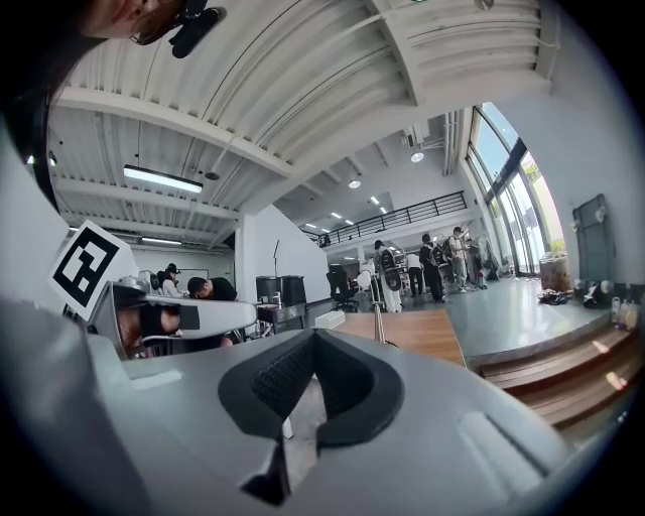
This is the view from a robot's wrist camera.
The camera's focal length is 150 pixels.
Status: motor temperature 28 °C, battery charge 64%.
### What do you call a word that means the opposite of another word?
An antonym.

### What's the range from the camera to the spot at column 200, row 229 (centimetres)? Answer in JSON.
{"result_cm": 394}

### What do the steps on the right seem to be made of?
The steps seem to be made of brown wood.

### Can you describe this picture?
A wide fisheye view from a gripper shows a bright, open indoor space with a white beamed ceiling, tall windows on the right and several people working or standing in the background.

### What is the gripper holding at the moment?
Nothing that can be seen.

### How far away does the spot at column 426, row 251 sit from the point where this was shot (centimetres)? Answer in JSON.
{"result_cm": 296}

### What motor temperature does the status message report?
The motor temperature is reported as 28 °C.

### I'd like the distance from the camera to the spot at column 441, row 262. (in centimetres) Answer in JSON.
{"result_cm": 271}

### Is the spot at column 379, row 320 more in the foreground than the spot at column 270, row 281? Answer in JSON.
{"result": true}

